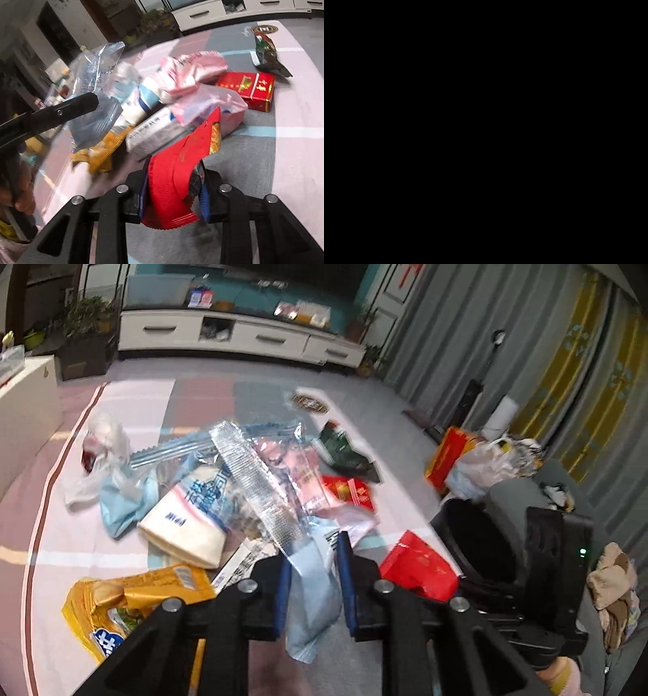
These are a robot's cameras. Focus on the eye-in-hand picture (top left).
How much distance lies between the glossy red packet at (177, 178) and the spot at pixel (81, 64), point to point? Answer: 6.2 inches
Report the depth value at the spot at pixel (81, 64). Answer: 5.9 inches
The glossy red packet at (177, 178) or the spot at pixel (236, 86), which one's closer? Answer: The glossy red packet at (177, 178)
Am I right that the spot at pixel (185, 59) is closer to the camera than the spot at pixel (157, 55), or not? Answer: Yep
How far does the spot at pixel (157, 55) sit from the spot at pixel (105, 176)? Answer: 16.0 inches
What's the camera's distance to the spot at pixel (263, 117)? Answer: 6.9 inches
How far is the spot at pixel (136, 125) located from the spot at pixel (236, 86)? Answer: 6.7 inches
